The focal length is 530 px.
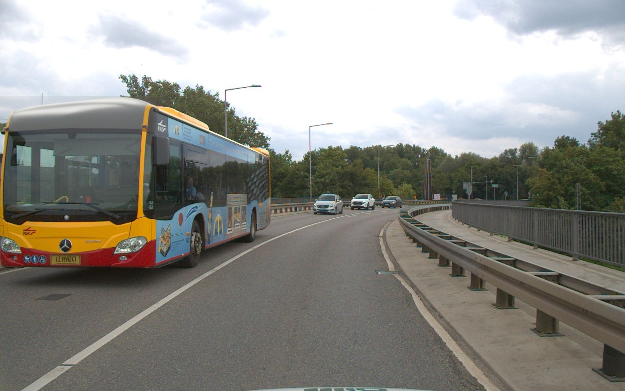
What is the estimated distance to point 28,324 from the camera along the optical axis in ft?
19.1

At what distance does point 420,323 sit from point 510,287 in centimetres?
115

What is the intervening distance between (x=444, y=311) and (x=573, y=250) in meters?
5.74

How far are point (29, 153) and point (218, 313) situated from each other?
16.5 ft

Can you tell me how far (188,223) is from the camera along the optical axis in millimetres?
10281

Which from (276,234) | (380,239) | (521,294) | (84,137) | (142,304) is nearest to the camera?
(521,294)

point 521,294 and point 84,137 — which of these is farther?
point 84,137

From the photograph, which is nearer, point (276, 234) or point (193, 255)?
point (193, 255)

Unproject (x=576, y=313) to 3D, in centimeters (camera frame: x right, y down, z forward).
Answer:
(211, 94, 427)

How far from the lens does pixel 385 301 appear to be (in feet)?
25.4

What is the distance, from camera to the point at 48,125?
30.4 feet

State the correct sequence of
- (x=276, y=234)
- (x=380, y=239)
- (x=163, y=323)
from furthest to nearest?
(x=276, y=234) → (x=380, y=239) → (x=163, y=323)

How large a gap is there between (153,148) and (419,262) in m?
6.05

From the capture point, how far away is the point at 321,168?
261ft

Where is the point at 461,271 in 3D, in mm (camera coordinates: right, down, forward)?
(2568, 1349, 9417)

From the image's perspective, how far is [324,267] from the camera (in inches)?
436

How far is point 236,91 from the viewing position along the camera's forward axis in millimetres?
37437

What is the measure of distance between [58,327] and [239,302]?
236 centimetres

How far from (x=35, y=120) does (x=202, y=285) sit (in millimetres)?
4079

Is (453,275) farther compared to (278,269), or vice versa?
(278,269)

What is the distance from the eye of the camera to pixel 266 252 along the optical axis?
13.7 metres

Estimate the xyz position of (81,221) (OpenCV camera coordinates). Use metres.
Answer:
(-3.98, 0.47, 8.86)

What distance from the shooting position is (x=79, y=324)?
5926 mm
